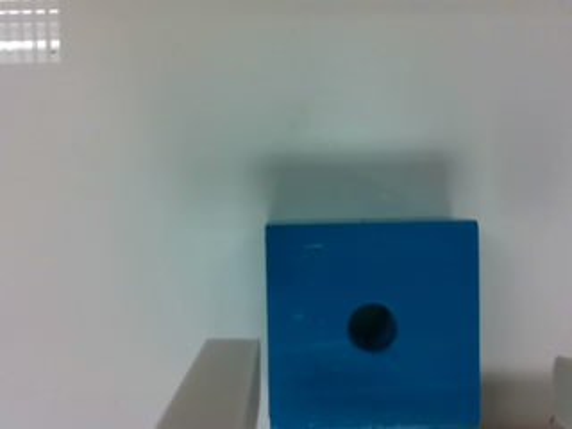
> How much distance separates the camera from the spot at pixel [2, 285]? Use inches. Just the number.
9.9
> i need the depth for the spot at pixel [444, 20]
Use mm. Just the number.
242
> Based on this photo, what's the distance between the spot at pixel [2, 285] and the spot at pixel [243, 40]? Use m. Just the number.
0.155
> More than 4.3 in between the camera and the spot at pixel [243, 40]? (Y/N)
Y
